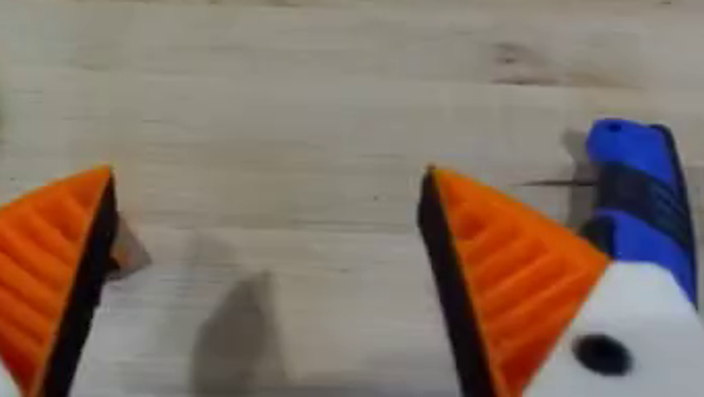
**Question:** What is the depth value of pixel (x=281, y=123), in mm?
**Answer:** 434 mm

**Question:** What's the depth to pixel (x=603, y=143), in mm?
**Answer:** 422 mm

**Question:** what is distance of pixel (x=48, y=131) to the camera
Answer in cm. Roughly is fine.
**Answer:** 42 cm

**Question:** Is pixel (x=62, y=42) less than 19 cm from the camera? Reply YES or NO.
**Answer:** NO

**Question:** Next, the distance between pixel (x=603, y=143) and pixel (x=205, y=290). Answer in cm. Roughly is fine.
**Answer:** 23 cm

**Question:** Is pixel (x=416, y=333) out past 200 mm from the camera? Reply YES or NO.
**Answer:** YES

